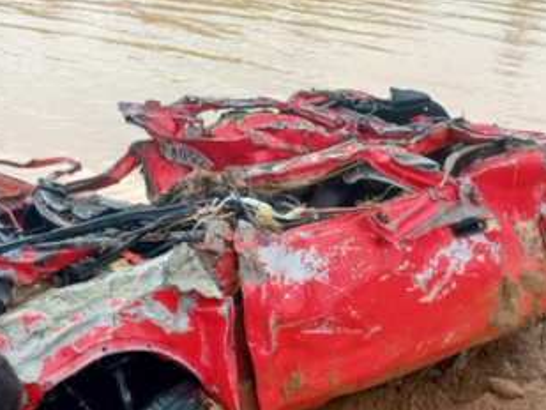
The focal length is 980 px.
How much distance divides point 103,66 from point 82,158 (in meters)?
4.36

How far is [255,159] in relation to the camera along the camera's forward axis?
17.8 ft

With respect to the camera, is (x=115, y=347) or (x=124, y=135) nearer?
(x=115, y=347)

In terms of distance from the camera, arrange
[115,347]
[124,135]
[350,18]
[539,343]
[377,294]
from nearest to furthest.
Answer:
[115,347] → [377,294] → [539,343] → [124,135] → [350,18]

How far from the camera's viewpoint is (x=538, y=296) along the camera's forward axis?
15.4 feet

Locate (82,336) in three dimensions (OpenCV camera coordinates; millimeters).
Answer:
(-663, 458, 3391)

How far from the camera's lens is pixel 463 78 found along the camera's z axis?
48.2ft

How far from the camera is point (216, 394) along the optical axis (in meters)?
3.65

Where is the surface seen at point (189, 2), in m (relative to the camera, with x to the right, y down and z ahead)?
(-1.66, -4.06, 19.81)

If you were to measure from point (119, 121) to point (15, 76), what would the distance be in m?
2.52

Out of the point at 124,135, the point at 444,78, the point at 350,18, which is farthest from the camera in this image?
the point at 350,18

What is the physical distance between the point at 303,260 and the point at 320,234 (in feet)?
0.58

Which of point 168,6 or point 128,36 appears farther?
point 168,6

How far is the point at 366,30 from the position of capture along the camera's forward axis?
17.9 metres

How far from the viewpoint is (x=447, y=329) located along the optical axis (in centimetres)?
434

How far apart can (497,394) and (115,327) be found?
2.25m

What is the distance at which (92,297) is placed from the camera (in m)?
3.58

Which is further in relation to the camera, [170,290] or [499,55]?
[499,55]

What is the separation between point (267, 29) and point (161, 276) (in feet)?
46.3

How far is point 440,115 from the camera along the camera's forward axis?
6.34 meters

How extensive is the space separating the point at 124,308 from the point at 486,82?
11.8m

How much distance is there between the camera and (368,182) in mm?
4970

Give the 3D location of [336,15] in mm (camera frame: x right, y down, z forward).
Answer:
(1258, -3739, 19350)
